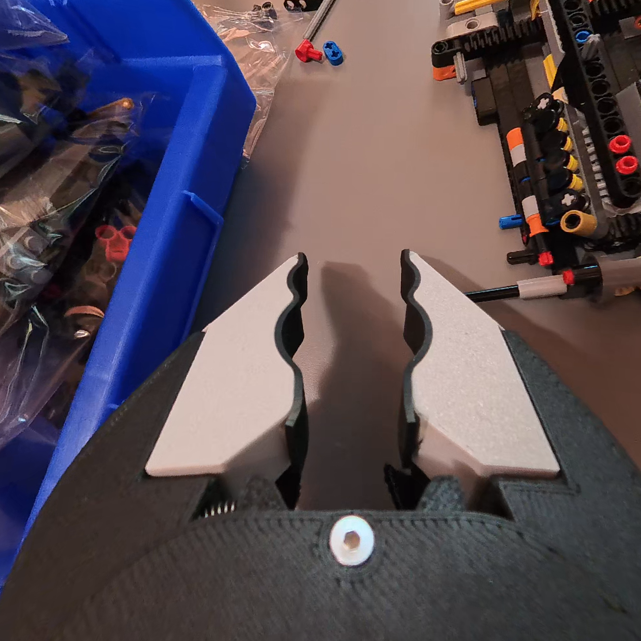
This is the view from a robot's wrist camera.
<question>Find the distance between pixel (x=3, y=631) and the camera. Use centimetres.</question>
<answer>5.2</answer>
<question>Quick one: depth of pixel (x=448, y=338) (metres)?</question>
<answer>0.088</answer>
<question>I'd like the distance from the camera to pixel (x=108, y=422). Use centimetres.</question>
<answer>7.6</answer>
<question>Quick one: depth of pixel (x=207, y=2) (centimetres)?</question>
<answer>23.1</answer>
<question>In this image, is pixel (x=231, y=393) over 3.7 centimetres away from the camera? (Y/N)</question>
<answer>Y</answer>
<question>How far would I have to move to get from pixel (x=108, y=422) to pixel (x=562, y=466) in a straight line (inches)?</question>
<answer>3.3</answer>
